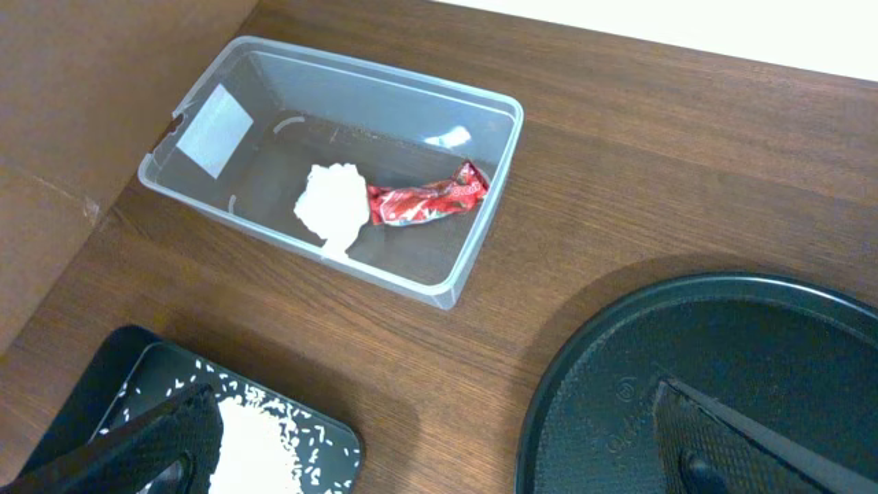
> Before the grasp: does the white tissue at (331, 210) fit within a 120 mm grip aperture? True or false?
true
